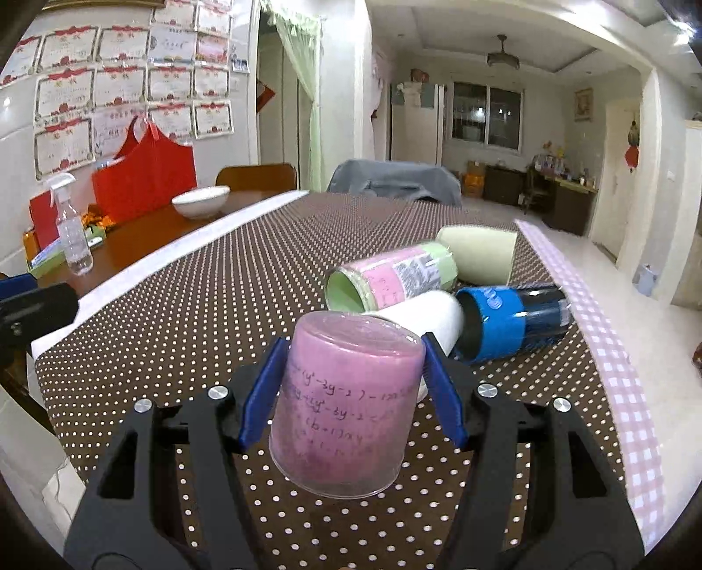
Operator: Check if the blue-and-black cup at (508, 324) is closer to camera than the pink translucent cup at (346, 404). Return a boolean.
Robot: False
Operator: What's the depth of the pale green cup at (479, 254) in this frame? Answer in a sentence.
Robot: The distance from the camera to the pale green cup at (479, 254) is 303 mm.
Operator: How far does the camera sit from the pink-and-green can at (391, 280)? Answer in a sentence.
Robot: The picture puts the pink-and-green can at (391, 280) at a depth of 236 mm.
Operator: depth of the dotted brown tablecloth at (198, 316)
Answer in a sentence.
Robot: The picture puts the dotted brown tablecloth at (198, 316) at a depth of 271 mm.
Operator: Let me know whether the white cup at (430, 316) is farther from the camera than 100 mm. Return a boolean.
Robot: True
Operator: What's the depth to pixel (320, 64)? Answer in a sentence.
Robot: The camera sees pixel (320, 64) at a depth of 1949 mm.
